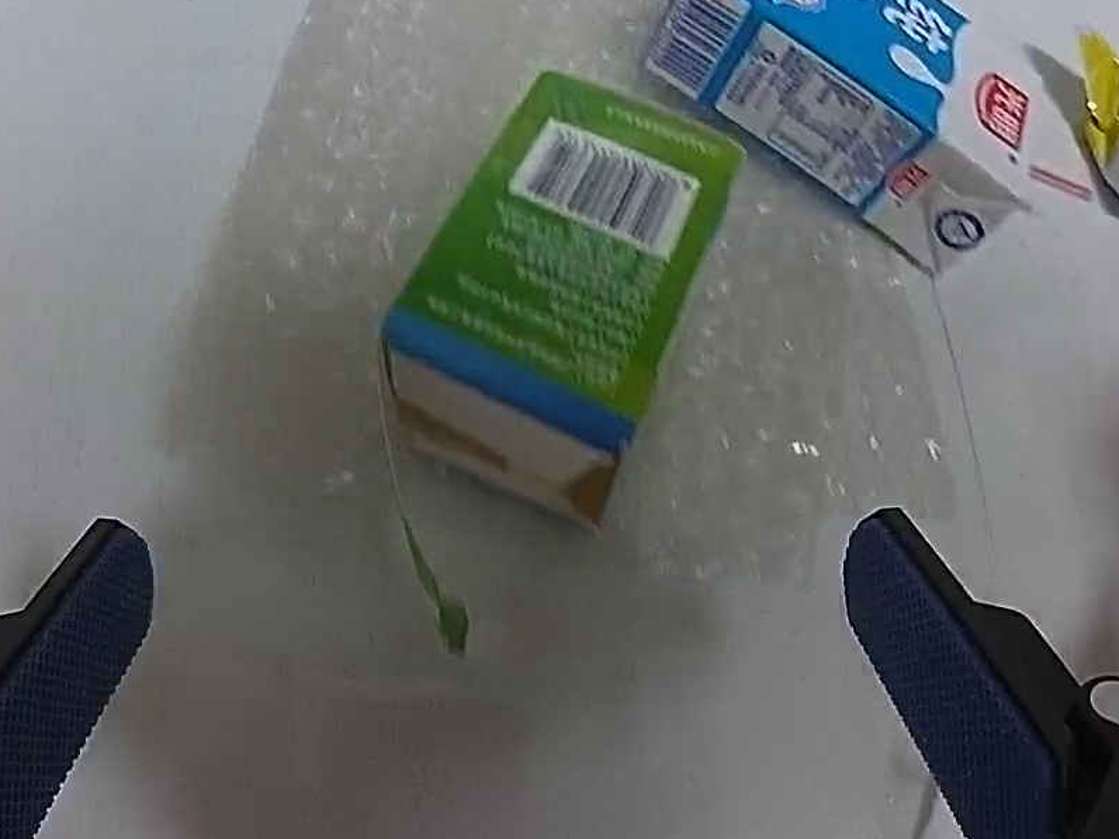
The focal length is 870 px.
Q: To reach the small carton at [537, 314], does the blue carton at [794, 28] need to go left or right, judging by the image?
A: left
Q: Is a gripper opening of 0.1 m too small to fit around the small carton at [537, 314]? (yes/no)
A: no
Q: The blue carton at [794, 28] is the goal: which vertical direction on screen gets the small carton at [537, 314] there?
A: up
